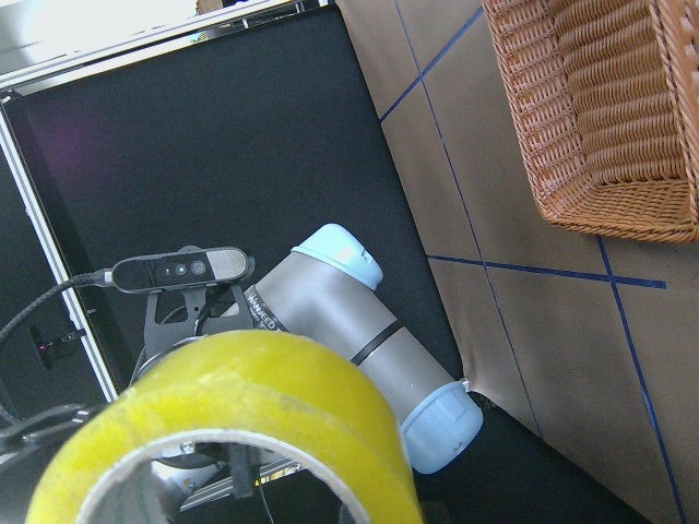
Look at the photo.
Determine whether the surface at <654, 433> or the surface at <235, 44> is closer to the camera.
the surface at <654, 433>
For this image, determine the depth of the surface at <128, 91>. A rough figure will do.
1.4 m
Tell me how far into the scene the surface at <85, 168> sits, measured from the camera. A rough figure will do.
1.4 m
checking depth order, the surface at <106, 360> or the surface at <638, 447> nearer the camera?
the surface at <638, 447>
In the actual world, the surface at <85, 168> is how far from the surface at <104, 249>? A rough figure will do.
0.2 m
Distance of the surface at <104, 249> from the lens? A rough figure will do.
1.4 m
